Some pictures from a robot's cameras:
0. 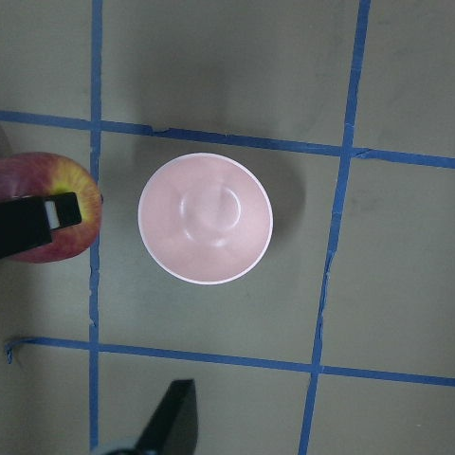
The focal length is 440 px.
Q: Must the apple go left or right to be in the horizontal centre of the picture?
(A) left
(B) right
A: B
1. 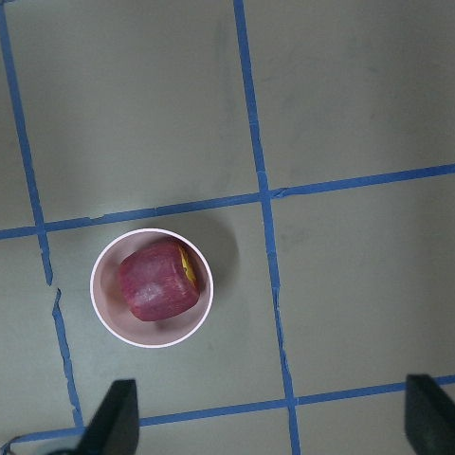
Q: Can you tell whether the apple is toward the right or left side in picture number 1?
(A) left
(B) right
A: A
